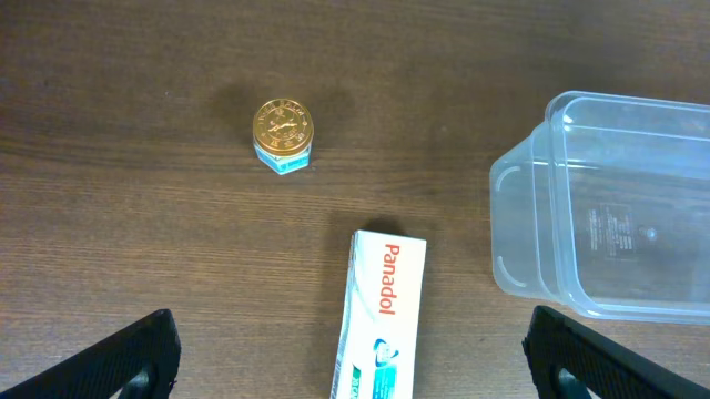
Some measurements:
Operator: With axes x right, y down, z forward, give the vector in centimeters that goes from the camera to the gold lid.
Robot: (-4.9, -5.5, 24.0)
